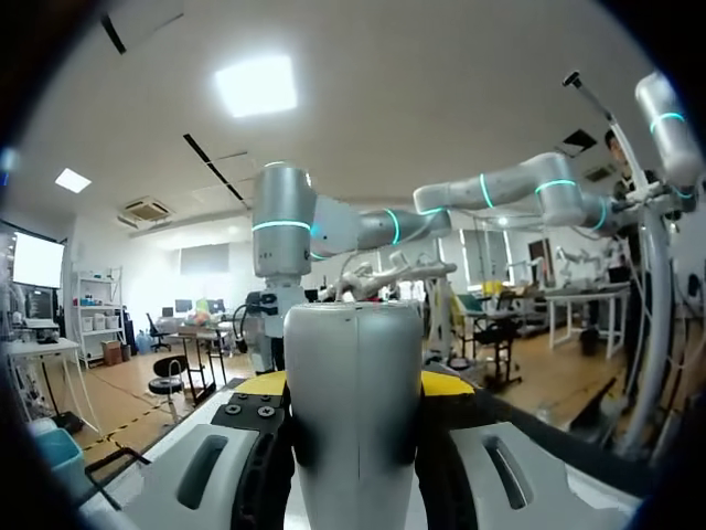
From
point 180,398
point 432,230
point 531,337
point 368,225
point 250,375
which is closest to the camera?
point 368,225

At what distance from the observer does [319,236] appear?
1.315ft

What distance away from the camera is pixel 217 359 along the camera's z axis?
313.4 cm

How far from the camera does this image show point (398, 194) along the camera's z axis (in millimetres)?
3794

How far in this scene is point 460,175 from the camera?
307.5 cm

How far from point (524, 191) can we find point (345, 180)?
301.7cm

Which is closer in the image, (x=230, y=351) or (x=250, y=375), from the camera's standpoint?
(x=250, y=375)

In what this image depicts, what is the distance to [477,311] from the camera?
2.077 m

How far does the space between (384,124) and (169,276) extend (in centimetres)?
541.4

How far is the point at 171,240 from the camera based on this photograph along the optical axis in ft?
12.967

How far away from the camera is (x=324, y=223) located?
1.318 ft

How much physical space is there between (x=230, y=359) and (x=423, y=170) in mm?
4340

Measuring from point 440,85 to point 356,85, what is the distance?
0.712 metres

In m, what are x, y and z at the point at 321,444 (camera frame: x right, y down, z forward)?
(-0.013, 0.063, 0.068)

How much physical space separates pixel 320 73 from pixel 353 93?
0.367 m

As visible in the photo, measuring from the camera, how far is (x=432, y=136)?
7.196 feet

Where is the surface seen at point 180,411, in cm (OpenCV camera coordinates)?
(-163.0, 126.5, 138.4)

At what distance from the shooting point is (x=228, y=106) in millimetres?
1343

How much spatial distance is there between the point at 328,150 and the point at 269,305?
2555 millimetres

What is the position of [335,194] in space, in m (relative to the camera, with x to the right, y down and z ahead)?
(-0.365, -1.270, 3.636)

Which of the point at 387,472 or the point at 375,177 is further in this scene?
the point at 375,177

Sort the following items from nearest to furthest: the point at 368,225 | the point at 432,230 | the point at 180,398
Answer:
the point at 368,225
the point at 432,230
the point at 180,398

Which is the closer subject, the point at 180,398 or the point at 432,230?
the point at 432,230
